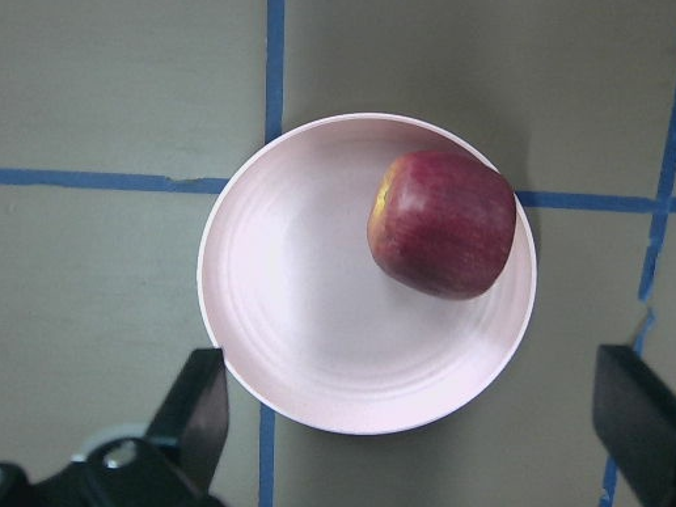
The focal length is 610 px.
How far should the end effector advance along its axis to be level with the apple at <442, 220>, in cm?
Around 14 cm to go.
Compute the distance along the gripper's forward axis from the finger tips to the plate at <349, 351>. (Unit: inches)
9 in forward.
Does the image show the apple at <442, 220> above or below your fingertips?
In the image, the apple at <442, 220> is above the fingertips.
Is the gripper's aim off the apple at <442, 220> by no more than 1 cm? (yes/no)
no
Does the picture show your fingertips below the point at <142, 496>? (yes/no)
No.
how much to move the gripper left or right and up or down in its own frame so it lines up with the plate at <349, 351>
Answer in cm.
It's 3 cm left and 10 cm down in the gripper's frame.
